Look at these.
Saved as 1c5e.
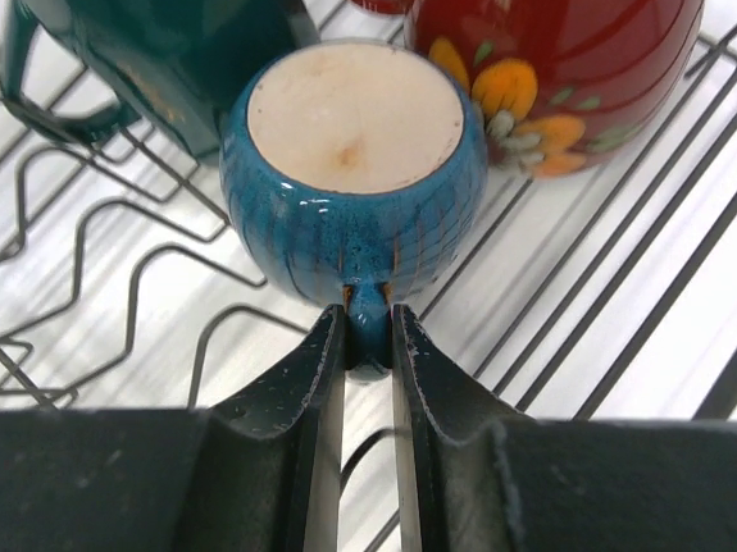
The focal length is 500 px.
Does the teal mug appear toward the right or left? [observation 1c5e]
left
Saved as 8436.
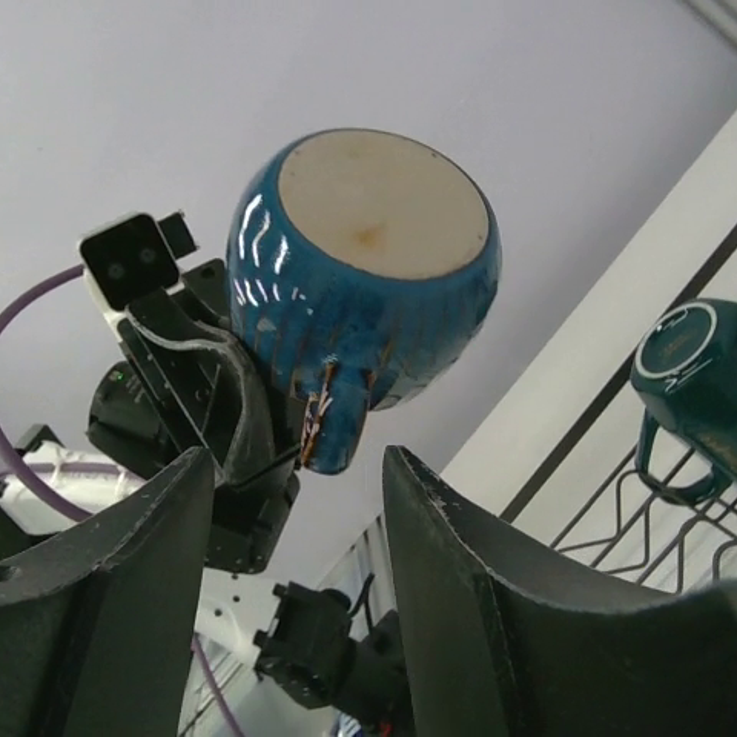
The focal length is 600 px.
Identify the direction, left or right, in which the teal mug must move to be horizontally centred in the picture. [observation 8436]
left
